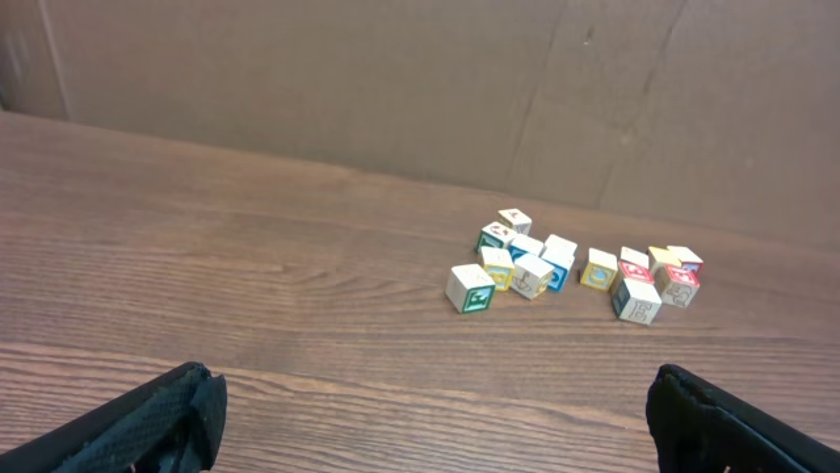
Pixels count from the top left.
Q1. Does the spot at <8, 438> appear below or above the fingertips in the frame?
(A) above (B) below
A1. B

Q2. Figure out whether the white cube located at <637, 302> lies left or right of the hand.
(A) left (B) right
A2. B

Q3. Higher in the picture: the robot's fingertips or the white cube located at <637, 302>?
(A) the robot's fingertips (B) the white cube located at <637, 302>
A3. B

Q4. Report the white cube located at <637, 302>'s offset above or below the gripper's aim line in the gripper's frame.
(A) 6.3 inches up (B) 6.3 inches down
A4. B

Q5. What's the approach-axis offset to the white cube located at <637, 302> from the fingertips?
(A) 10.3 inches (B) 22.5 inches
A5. A

